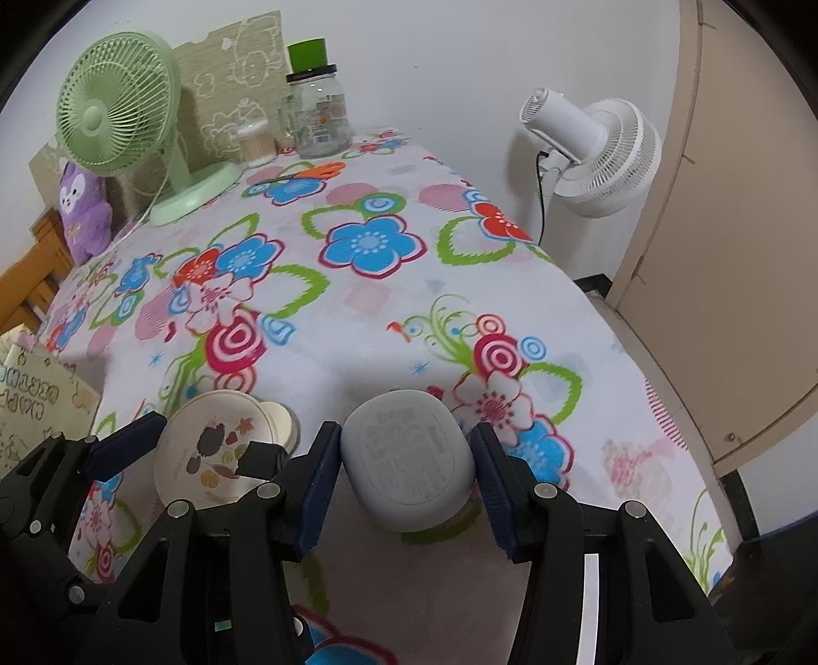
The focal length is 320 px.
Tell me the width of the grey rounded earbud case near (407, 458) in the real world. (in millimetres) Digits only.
43
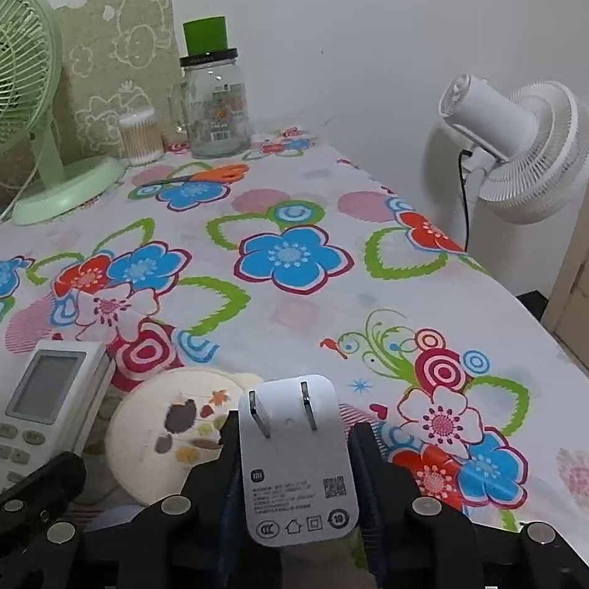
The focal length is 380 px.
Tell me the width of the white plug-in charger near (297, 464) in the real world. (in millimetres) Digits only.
28
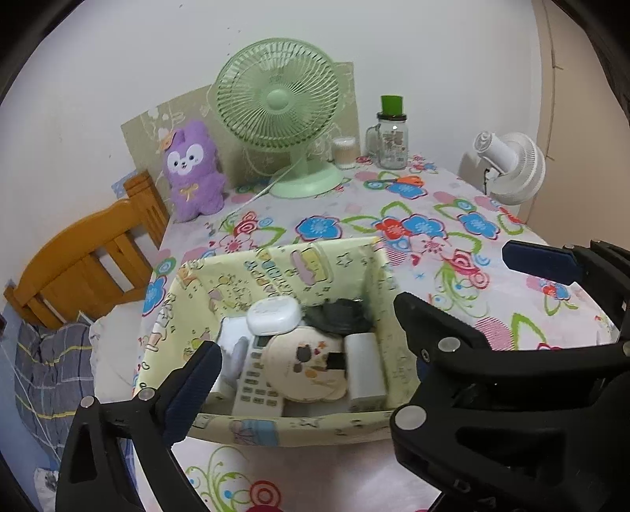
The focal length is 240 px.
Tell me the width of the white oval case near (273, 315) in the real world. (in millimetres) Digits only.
53
